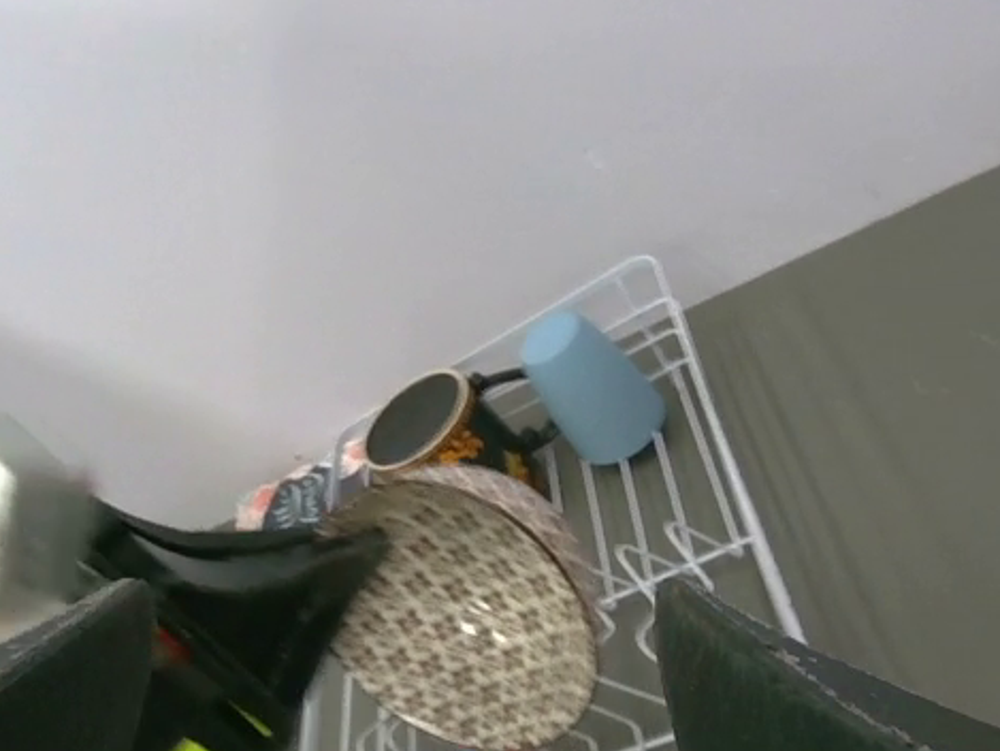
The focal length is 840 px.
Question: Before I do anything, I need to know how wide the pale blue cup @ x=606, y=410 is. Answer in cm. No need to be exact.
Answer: 7 centimetres

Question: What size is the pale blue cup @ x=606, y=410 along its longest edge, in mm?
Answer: 122 millimetres

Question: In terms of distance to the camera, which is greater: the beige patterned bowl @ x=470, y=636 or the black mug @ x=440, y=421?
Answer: the black mug

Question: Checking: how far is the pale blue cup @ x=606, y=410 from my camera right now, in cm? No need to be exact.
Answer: 60 centimetres

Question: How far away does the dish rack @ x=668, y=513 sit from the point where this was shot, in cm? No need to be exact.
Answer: 60 centimetres

